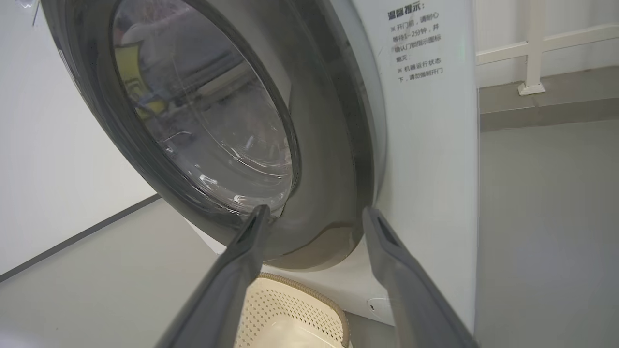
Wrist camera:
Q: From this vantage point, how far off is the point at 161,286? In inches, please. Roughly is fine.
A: Close to 31 inches.
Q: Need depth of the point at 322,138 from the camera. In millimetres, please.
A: Roughly 161 millimetres from the viewpoint.
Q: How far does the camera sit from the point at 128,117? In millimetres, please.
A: 371 millimetres.
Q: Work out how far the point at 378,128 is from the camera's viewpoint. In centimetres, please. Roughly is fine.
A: The camera is 18 centimetres from the point at 378,128.
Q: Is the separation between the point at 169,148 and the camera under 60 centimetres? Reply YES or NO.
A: YES
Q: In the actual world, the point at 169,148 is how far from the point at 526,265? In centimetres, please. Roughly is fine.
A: Approximately 70 centimetres.
